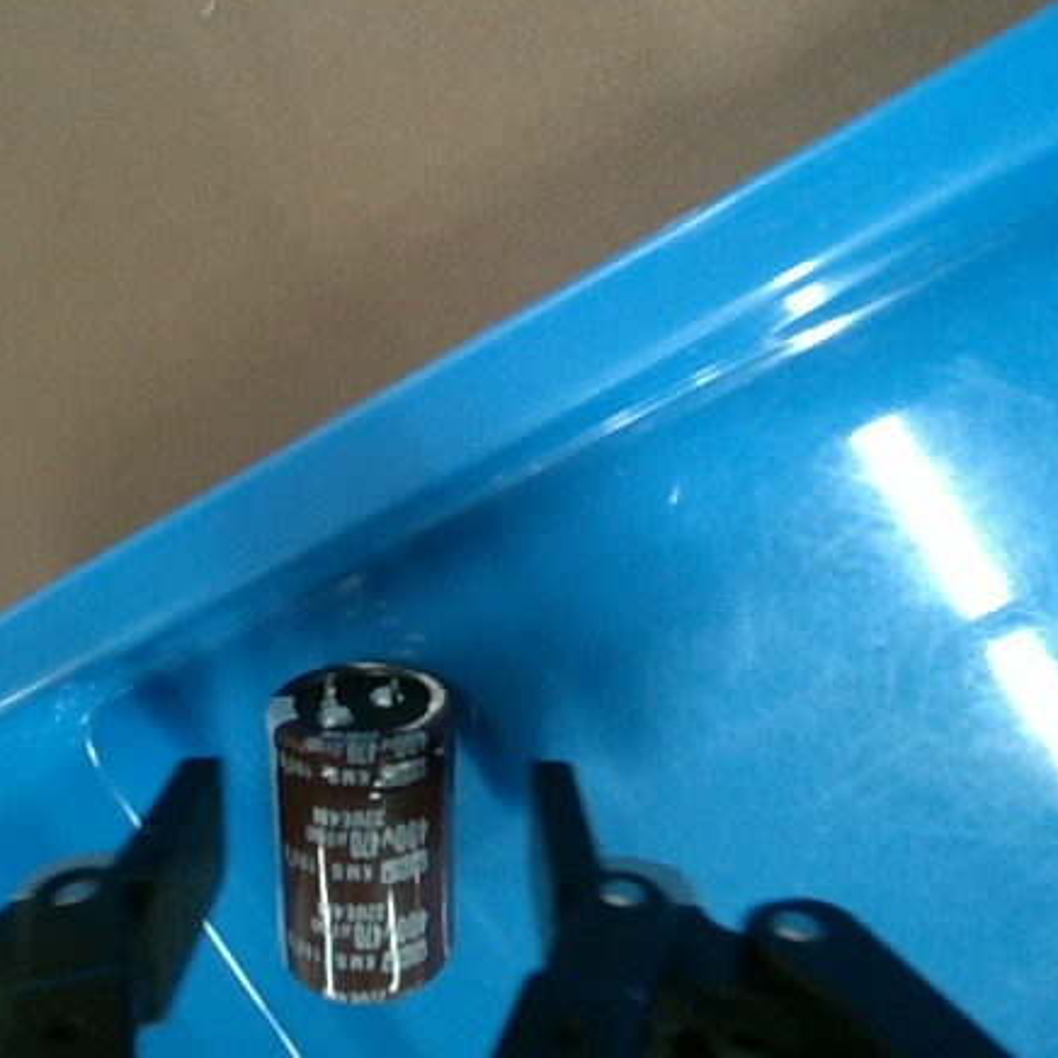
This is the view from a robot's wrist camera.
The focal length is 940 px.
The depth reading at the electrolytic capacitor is 0.135 meters.
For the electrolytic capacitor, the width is 0.025 meters.
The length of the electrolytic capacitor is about 0.051 meters.
